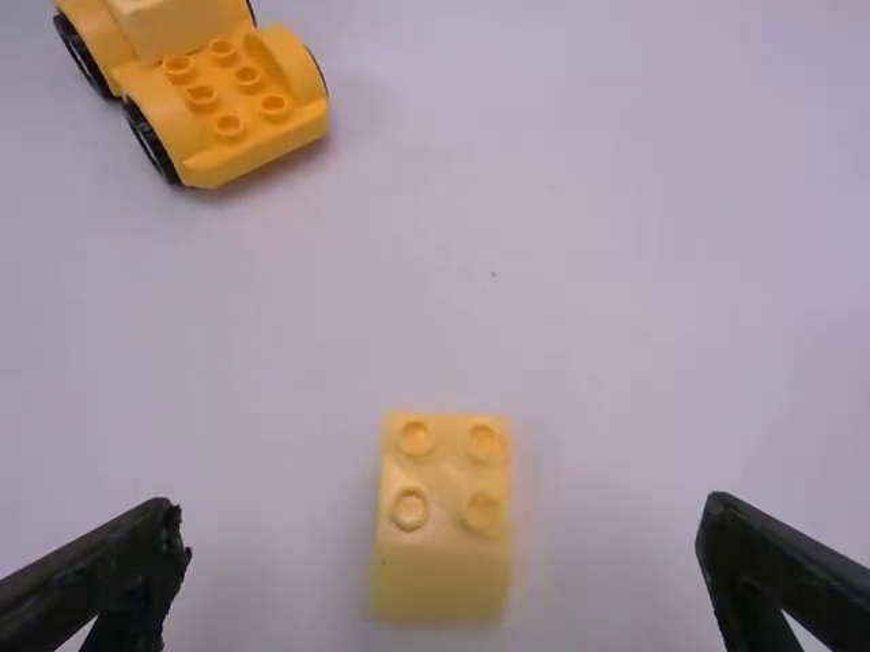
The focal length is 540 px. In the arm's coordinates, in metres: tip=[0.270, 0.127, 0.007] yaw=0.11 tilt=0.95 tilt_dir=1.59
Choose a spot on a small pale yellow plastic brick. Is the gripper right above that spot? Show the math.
Small pale yellow plastic brick: pixel (446, 515)
Where the gripper would land: (427, 544)
Offset right in the image ≈ 0.005 m
Offset up in the image ≈ 0.007 m
Image right, in the arm's axes = (cos(yaw), sin(yaw)) = (cos(0.11), sin(0.11)) = (0.994, 0.110)
Image up, in the arm's axes = (-sin(yaw), cos(yaw)) = (-0.110, 0.994)
Move = offset right × image right + offset up × image up = 0.005 × (0.994, 0.110) + 0.007 × (-0.110, 0.994) = (0.004, 0.008) m
Target = tip + move = (0.270, 0.127) + (0.004, 0.008) = (0.274, 0.135) m
Distance to move = √(0.004² + 0.008²) = 0.009 m
Lined up (within 0.02 m)? 0.009 < 0.02, so yes
